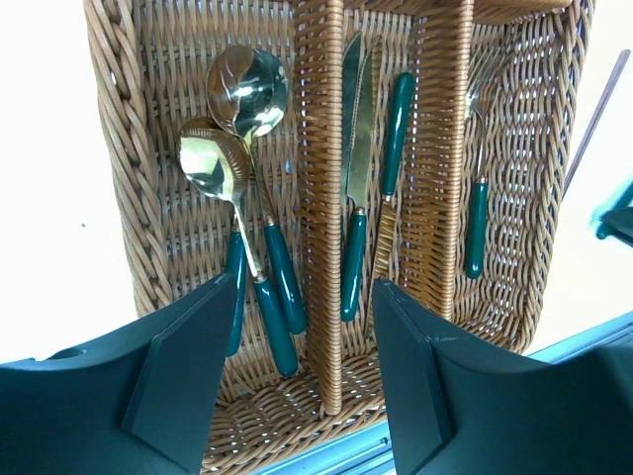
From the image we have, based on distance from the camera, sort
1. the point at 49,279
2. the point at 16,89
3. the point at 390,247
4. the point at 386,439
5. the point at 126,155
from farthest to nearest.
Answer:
the point at 386,439 > the point at 390,247 > the point at 49,279 > the point at 16,89 > the point at 126,155

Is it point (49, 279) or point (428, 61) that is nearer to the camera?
point (49, 279)

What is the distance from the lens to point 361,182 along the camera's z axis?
0.268 meters

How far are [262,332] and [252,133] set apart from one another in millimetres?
134

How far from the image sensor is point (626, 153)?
1.378 feet

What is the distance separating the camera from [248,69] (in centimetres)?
19.3

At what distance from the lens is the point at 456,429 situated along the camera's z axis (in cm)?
6.2

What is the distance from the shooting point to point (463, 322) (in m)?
0.351

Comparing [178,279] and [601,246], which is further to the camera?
[601,246]

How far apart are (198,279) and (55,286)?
7.6 centimetres

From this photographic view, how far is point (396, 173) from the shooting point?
0.892 ft

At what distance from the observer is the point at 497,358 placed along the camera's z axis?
0.071 metres

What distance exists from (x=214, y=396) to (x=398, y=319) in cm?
6.4

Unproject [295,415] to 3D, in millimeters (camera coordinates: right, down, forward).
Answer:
(-14, 116, 258)

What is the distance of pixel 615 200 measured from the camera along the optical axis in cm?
43.3

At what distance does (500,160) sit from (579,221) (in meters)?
0.174

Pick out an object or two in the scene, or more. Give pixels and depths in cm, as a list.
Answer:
- tray (129, 120): 15.7 cm
- fork (477, 212): 31.7 cm

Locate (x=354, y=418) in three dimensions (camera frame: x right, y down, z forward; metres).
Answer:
(0.026, 0.120, 0.262)
